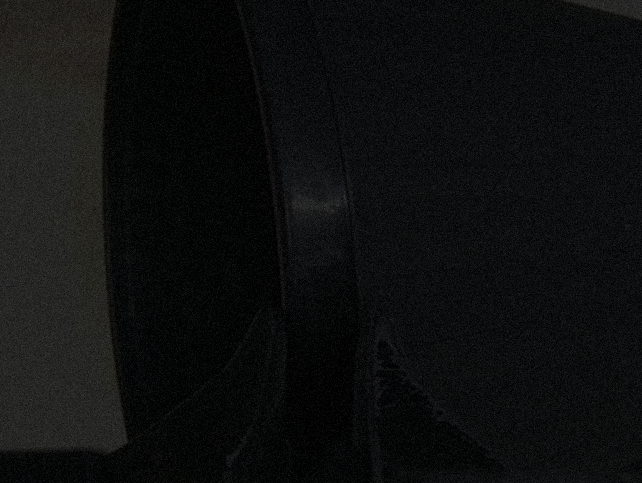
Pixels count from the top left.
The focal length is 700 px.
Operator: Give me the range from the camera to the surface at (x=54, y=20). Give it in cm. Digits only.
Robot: 32.3
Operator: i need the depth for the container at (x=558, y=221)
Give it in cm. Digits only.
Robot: 16.2
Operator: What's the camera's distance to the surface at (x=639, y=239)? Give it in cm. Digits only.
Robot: 17.8
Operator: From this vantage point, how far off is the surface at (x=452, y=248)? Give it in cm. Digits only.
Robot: 14.6
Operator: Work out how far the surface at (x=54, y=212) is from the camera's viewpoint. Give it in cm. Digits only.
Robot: 33.7
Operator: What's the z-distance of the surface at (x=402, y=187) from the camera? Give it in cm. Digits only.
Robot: 14.0
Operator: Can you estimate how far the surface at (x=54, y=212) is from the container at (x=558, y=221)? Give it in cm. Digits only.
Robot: 25.2
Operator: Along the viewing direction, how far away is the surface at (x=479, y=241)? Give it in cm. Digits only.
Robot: 15.0
